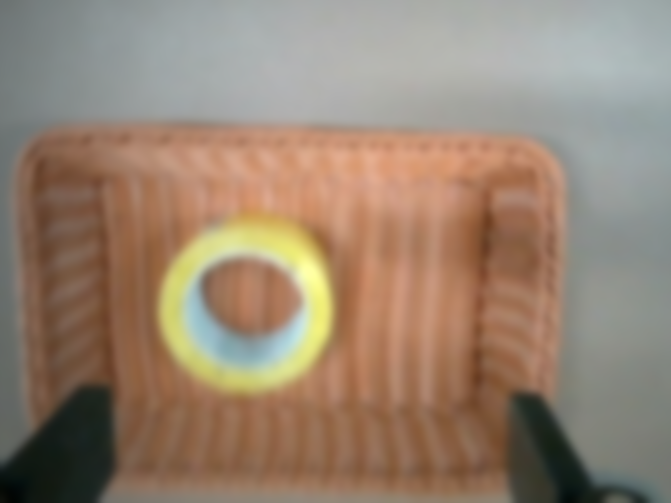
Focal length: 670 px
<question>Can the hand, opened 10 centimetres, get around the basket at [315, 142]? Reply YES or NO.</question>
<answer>NO</answer>
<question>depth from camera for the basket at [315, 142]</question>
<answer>41.7 centimetres</answer>
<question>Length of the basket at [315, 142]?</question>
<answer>34.5 centimetres</answer>
